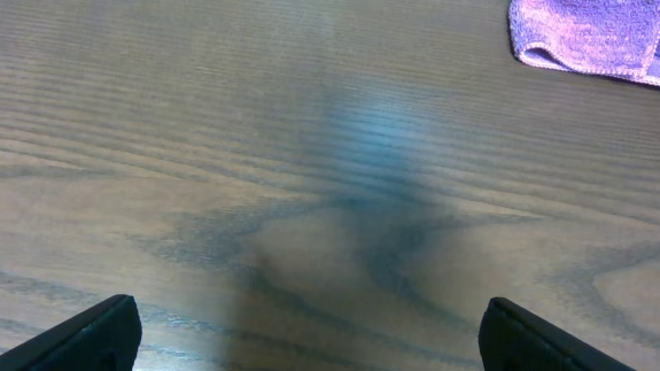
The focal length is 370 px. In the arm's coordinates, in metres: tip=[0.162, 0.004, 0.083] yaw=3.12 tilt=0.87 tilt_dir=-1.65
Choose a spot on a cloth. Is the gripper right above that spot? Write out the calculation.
Cloth: pixel (591, 25)
Spot straight below the gripper: (292, 331)
Error right in the picture ≈ 0.207 m
Error up in the picture ≈ 0.201 m
Picture right, in the arm's axes = (cos(yaw), sin(yaw)) = (cos(3.12), sin(3.12)) = (-1.000, 0.022)
Picture up, in the arm's axes = (-sin(yaw), cos(yaw)) = (-0.022, -1.000)
Move = error right × picture right + error up × picture up = 0.207 × (-1.000, 0.022) + 0.201 × (-0.022, -1.000) = (-0.211, -0.196) m
Goal = tip + move = (0.162, 0.004) + (-0.211, -0.196) = (-0.049, -0.192) m
Distance to move = √((-0.211)² + (-0.196)²) = 0.288 m
Lined up (within 0.02 m)? 0.288 ≥ 0.02, so no
